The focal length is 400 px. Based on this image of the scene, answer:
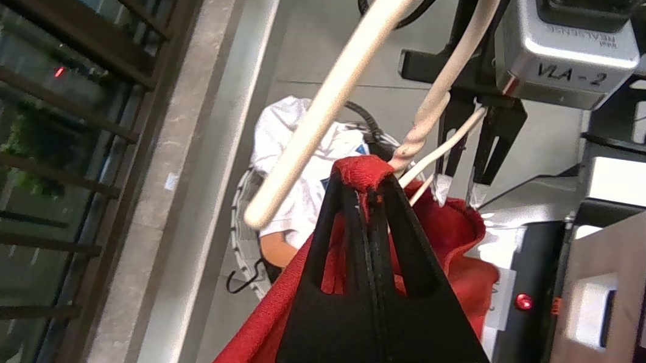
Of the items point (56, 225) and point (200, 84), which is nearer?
point (56, 225)

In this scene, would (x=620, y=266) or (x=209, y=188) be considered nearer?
(x=620, y=266)

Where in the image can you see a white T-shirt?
(290, 134)

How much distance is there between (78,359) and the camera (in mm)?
814

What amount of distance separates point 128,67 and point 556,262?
2.966 feet

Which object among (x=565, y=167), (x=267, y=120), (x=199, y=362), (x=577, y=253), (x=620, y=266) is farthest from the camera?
(x=199, y=362)

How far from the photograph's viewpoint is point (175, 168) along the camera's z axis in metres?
0.915

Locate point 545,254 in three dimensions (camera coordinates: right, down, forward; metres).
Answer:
(0.371, 0.122, 0.648)

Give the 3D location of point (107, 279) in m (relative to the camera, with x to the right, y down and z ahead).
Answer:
(-0.473, 0.215, 0.862)

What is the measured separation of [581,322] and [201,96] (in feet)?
2.810

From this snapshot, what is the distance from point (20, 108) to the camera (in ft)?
2.377

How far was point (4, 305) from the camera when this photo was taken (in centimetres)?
73.1

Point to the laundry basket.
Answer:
(239, 225)

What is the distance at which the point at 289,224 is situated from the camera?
72.6 centimetres

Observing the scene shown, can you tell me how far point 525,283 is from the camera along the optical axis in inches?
25.45

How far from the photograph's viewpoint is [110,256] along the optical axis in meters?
0.863

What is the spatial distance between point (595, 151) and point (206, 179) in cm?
83.9

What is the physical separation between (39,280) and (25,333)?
10.4cm

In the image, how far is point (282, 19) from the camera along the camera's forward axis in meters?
1.260
